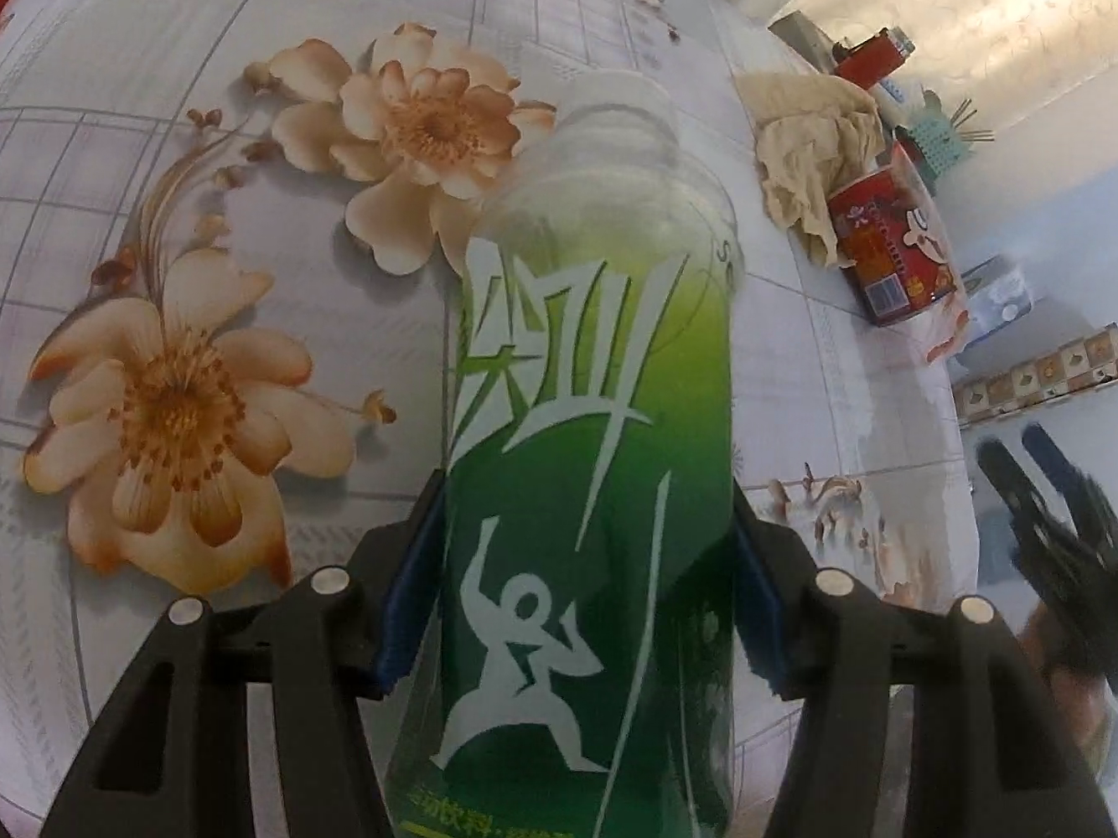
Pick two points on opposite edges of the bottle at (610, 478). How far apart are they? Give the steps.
True size ≈ 5.3 cm
Endpoints: (448, 476), (731, 480)
Apparent size = √((731 - 448)² + (480 - 476)²) = 283 px
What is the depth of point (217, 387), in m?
0.106
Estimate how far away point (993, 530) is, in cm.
112.6
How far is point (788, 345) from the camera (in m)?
0.241
